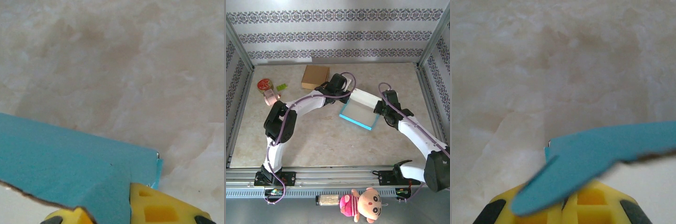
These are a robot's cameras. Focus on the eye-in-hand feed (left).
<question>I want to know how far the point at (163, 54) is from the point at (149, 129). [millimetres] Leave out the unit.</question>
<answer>94</answer>
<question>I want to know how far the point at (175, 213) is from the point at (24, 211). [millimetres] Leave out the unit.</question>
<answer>218</answer>
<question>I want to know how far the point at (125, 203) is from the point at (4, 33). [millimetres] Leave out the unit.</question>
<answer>347</answer>
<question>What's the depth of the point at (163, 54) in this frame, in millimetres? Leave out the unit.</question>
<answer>243</answer>
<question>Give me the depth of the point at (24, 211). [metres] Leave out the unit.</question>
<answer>0.231</answer>
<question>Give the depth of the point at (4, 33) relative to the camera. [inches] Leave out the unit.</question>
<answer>13.0</answer>
